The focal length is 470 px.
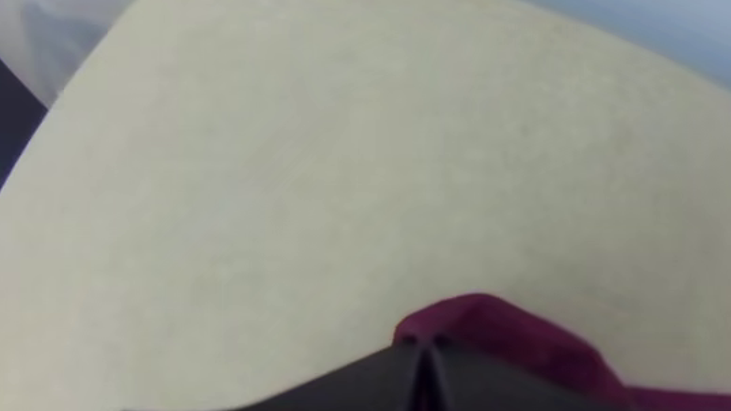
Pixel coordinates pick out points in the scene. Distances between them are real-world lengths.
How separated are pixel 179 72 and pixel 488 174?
0.170 metres

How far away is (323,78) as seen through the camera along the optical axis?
0.220 m

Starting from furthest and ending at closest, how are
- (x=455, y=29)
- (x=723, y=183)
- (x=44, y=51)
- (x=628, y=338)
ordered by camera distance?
(x=44, y=51) > (x=455, y=29) > (x=723, y=183) > (x=628, y=338)

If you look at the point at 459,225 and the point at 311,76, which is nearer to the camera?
the point at 459,225

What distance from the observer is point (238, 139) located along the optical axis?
21.1 cm

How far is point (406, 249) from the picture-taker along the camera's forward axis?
0.182 m

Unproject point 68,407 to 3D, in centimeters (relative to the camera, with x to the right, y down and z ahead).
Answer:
(-13.9, 8.8, 16.8)

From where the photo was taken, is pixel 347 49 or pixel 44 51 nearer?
pixel 347 49

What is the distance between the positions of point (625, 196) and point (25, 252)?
29.8cm

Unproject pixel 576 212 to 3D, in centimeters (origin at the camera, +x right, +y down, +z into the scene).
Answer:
(8.7, 0.3, 18.0)

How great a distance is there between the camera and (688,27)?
20.3cm

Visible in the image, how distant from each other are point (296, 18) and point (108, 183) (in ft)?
0.427

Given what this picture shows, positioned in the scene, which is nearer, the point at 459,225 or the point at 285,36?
the point at 459,225

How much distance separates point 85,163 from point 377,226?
16.2cm

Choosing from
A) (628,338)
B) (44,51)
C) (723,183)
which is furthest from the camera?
(44,51)

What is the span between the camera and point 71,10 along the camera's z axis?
0.472m

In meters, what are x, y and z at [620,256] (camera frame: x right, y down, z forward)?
(0.103, 0.020, 0.170)

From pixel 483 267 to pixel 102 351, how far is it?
6.61 inches

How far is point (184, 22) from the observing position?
0.825 ft

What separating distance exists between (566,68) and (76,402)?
28.0 cm

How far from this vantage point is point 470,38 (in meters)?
0.222

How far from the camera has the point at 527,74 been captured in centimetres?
21.0

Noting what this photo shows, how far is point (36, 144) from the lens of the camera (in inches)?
9.10
